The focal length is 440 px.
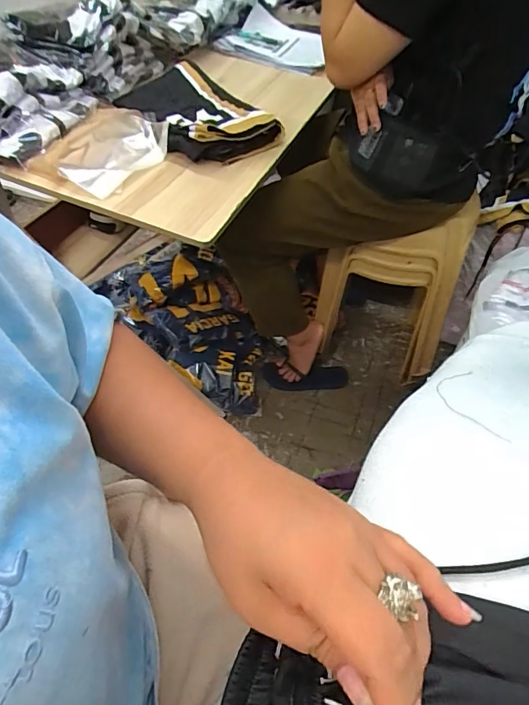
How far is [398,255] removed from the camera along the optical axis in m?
0.97

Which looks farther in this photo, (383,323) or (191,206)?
(383,323)

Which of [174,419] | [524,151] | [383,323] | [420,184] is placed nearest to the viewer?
[174,419]

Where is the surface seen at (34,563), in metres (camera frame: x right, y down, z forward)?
(-0.090, 0.082, 0.173)

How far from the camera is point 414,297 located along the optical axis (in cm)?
146.6

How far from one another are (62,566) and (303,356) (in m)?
1.07

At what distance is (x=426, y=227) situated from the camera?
2.916ft

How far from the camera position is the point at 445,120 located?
0.73 metres

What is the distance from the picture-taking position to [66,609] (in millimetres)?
183

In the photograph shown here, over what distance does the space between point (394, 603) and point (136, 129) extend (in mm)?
887

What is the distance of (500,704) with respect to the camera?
21.0 centimetres

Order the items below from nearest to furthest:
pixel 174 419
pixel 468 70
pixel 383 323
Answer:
pixel 174 419 < pixel 468 70 < pixel 383 323

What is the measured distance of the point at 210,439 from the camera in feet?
0.85

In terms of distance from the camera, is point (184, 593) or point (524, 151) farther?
point (524, 151)

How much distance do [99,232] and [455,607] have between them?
1.17 meters

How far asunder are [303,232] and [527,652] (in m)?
0.79

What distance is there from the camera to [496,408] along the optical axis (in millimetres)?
357

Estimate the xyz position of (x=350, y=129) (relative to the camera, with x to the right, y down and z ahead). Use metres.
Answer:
(0.180, -0.467, 0.926)

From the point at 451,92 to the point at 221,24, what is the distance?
76.1cm

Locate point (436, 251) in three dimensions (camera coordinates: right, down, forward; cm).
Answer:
(36.9, -21.6, 95.2)

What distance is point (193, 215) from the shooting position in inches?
28.16

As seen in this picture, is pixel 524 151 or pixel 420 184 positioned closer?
pixel 420 184
